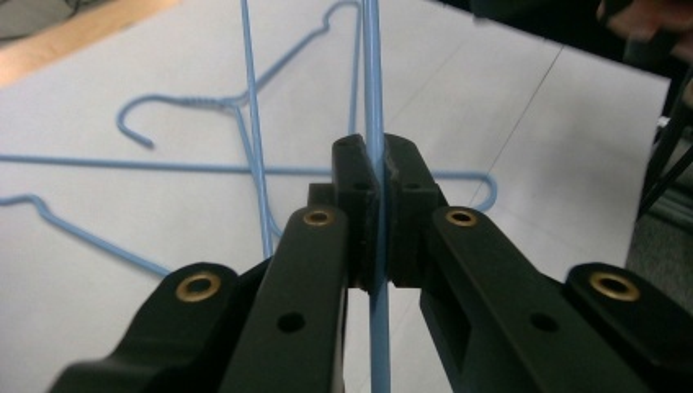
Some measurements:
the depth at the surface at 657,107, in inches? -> The depth is 13.1 inches.
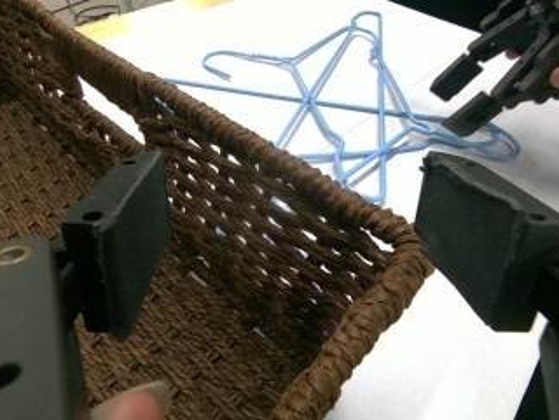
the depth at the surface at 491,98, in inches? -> The depth is 11.2 inches.
